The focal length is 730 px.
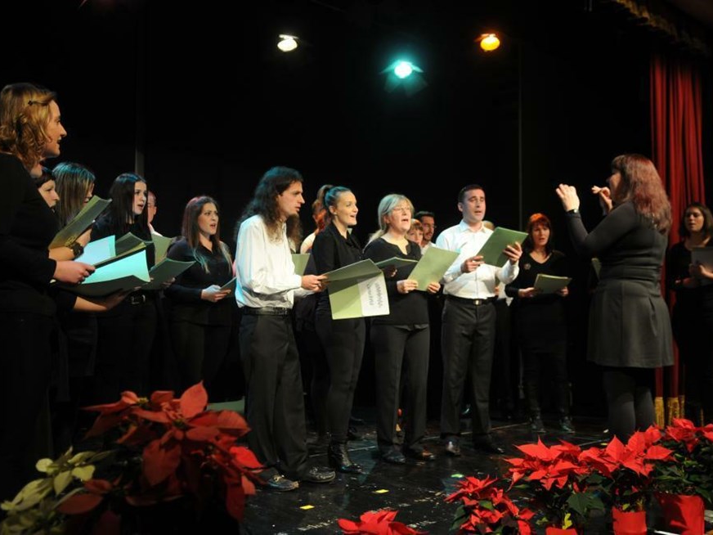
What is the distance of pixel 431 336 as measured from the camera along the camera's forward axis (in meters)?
6.45

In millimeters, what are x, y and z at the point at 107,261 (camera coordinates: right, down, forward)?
(-734, -18, 2146)

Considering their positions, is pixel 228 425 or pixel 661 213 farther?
pixel 661 213

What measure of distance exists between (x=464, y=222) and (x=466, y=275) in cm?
41

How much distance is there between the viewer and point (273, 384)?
3.34 meters

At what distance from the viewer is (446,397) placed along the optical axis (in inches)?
170

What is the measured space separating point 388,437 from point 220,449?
293 cm

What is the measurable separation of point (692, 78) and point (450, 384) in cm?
310

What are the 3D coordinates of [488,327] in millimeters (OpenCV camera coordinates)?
(794, 361, 4373)

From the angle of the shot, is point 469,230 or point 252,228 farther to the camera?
point 469,230

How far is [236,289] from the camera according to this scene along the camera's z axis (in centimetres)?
345

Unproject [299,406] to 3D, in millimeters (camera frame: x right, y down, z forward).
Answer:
(-270, 662, 3456)

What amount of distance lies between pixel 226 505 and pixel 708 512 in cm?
250

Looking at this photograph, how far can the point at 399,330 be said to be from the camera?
4.05 meters

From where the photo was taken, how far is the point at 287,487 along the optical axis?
3321 millimetres

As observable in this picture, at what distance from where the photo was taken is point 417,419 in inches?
163

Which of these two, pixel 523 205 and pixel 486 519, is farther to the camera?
pixel 523 205

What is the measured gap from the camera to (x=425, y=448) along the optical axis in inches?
174

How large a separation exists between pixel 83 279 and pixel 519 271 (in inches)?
161

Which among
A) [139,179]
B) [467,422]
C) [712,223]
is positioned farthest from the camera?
[467,422]

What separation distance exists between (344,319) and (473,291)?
97 centimetres

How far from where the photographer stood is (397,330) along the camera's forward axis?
405 centimetres

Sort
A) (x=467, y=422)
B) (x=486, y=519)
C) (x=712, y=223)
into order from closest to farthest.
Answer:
1. (x=486, y=519)
2. (x=712, y=223)
3. (x=467, y=422)
